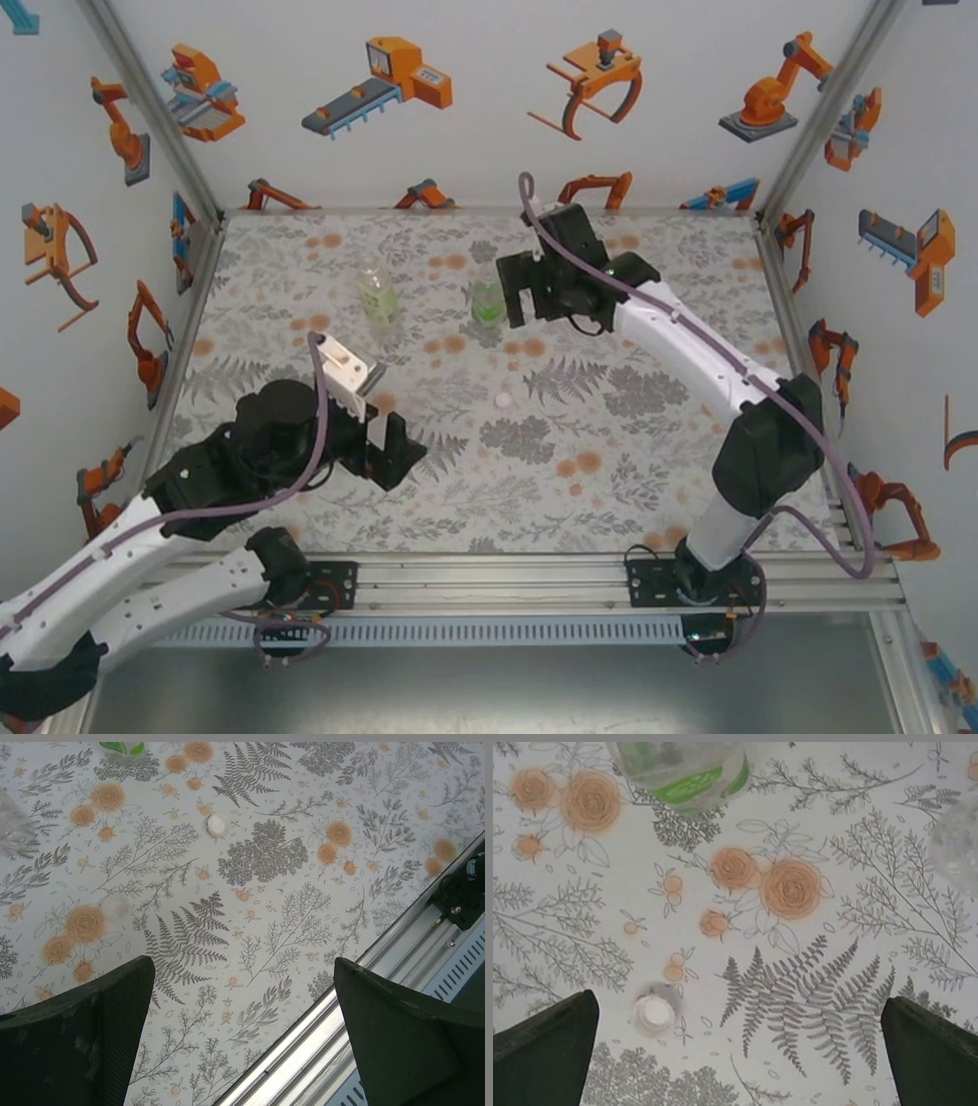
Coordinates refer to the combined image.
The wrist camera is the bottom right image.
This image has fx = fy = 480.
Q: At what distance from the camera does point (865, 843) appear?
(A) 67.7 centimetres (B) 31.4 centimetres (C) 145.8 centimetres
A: B
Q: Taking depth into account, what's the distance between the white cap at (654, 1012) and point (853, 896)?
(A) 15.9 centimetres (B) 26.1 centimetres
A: A
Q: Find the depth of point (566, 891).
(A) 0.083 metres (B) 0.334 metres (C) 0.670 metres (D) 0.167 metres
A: B
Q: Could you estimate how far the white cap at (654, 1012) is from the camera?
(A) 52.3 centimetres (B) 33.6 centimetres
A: B
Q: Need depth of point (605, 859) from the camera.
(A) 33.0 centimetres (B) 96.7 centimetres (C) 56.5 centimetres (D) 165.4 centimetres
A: A
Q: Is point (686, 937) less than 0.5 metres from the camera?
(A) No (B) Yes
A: B
